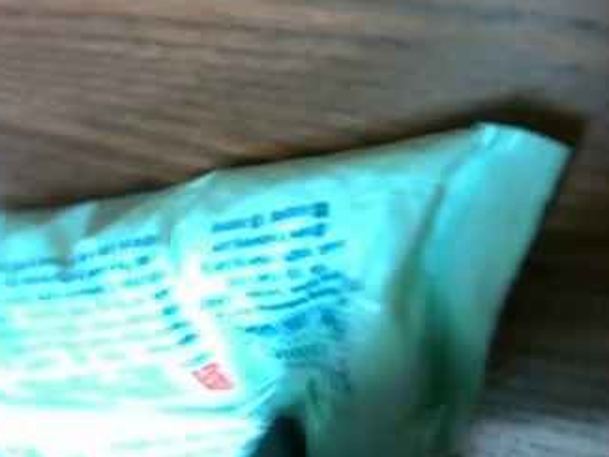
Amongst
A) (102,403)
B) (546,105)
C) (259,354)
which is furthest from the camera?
(102,403)

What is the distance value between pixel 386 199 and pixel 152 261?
42 millimetres

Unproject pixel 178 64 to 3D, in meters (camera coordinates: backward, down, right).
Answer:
(-0.092, -0.024, -0.018)

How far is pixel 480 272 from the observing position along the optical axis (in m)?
0.079

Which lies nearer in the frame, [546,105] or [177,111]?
[546,105]

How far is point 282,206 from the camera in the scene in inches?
3.36

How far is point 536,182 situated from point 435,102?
0.053 feet

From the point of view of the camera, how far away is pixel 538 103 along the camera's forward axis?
6.9 centimetres

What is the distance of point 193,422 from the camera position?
112mm

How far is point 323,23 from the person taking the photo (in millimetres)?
78

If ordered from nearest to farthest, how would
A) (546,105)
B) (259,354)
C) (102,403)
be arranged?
(546,105), (259,354), (102,403)

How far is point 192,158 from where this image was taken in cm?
9.9

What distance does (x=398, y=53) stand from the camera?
2.96 inches

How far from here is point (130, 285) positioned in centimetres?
10.3

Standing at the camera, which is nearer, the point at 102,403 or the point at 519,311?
the point at 519,311

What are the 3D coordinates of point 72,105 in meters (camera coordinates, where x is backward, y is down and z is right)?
(-0.106, -0.021, -0.039)

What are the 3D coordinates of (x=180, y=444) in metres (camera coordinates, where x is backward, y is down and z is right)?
(-0.116, 0.041, -0.023)

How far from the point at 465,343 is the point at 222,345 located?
0.128 feet

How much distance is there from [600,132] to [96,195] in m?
0.086

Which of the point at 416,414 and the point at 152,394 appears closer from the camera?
the point at 416,414

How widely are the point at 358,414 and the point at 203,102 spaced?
0.167ft

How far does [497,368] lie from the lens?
0.292 ft
